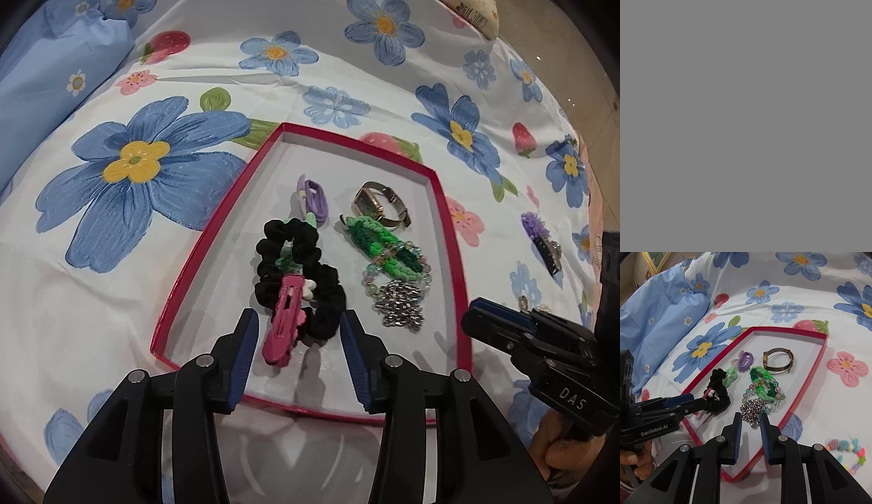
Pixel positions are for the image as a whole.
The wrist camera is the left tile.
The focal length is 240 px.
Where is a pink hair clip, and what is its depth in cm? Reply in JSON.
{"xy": [285, 322], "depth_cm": 13.6}
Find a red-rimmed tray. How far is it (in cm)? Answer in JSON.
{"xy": [196, 253], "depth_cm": 15.2}
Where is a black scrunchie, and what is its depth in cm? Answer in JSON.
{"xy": [306, 271], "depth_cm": 15.6}
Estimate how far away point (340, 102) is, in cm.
33.4
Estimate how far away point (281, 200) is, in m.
0.22
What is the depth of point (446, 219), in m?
0.22
